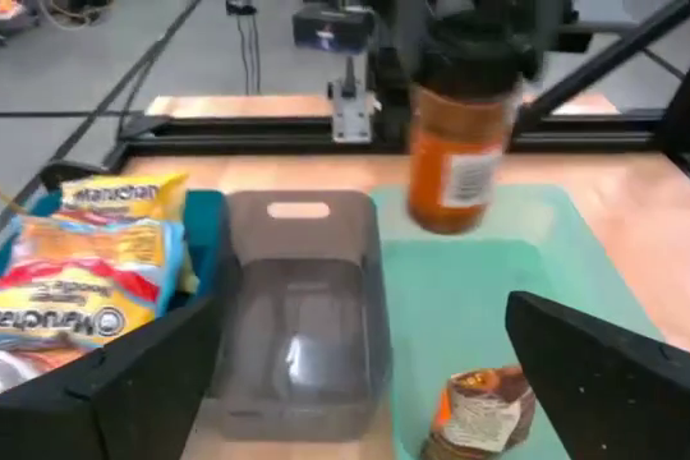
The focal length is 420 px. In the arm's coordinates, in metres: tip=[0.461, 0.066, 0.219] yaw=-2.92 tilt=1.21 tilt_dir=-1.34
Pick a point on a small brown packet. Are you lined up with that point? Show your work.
Small brown packet: at (486, 408)
Going straight down, the gripper lands: below the picture
Offset right in the picture ~ 0.069 m
Offset up in the picture ~ 0.030 m
Picture right, in the arm's axes = (cos(yaw), sin(yaw)) = (cos(-2.92), sin(-2.92)) = (-0.976, -0.220)
Picture up, in the arm's axes = (-sin(yaw), cos(yaw)) = (0.220, -0.976)
Move = offset right * picture right + offset up * picture up = 0.069 * (-0.976, -0.220) + 0.030 * (0.220, -0.976) = (-0.061, -0.044) m
New position = tip + move = (0.461, 0.066) + (-0.061, -0.044) = (0.400, 0.022) m
Length of the move = sqrt((-0.061)**2 + (-0.044)**2) = 0.075 m
Lined up (within 0.02 m)? 0.075 >= 0.02, so no
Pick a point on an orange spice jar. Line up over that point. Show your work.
Orange spice jar: at (459, 152)
Going straight down, the gripper lands: below the picture
Offset right in the picture ~ 0.049 m
Offset up in the picture ~ 0.085 m
Picture right, in the arm's axes = (cos(yaw), sin(yaw)) = (cos(-2.92), sin(-2.92)) = (-0.976, -0.220)
Picture up, in the arm's axes = (-sin(yaw), cos(yaw)) = (0.220, -0.976)
Move = offset right * picture right + offset up * picture up = 0.049 * (-0.976, -0.220) + 0.085 * (0.220, -0.976) = (-0.029, -0.094) m
New position = tip + move = (0.461, 0.066) + (-0.029, -0.094) = (0.432, -0.028) m
Length of the move = sqrt((-0.029)**2 + (-0.094)**2) = 0.098 m
Lined up before the move (within 0.02 m)? 0.098 >= 0.02, so no
